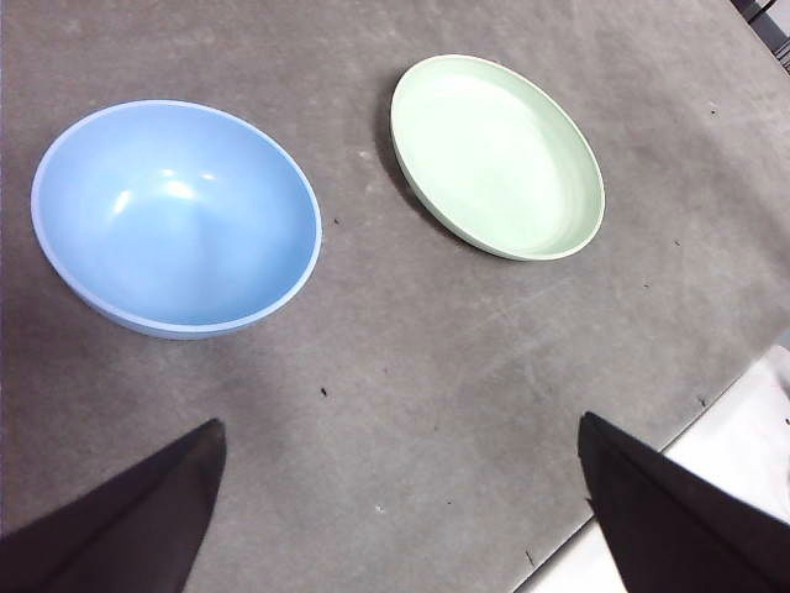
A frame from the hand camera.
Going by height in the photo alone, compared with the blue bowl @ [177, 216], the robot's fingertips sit lower.
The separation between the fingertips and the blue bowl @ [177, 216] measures 0.256 metres.
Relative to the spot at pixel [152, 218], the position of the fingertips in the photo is lower.
